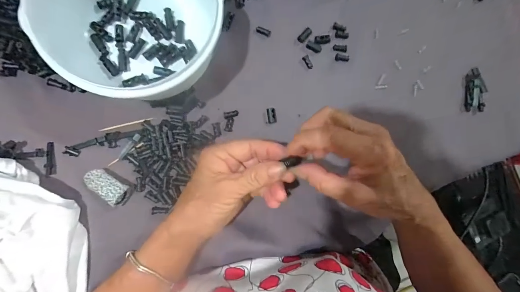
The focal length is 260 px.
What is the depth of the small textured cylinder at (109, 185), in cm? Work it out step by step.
Endpoints: (85, 173), (126, 200)
Real size ≈ 5.4 cm
Size in pixels = √((126 - 85)² + (200 - 173)²) = 49 px
Depth = focal length × real size / size in pixels = 260 × 5.4 / 49 = 28.7 cm
